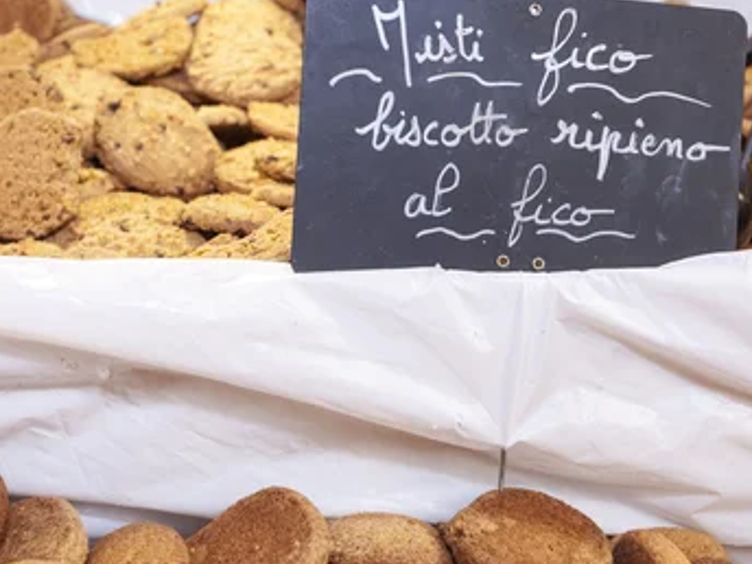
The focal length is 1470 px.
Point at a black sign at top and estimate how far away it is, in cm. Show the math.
Pixel: (512, 130)
Opposite edges: (302, 125), (735, 134)
Span in pixels = √((735 - 302)² + (134 - 125)²) = 433 px
Physical span ≈ 15.0 cm
Depth = focal length · physical span / span in pixels = 1470 · 15.0 / 433 = 50.9 cm
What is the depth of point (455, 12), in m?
0.501
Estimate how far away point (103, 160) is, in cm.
64.3
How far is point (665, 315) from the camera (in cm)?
50.6
